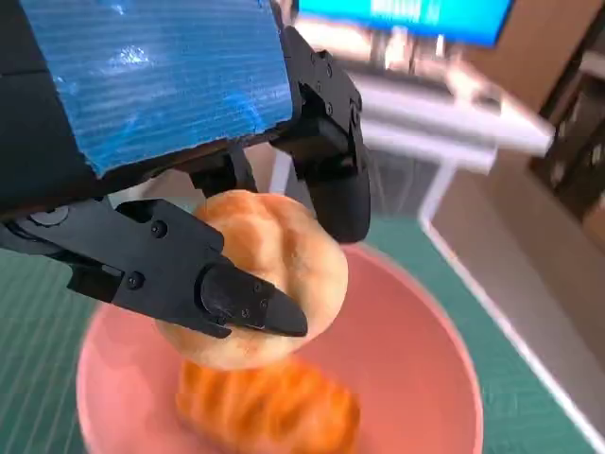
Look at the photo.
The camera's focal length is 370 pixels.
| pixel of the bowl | (x=407, y=359) |
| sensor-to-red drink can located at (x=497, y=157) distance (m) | Not found. |
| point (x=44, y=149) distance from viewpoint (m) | 0.05 |
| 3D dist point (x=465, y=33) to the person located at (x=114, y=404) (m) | No person in view. |
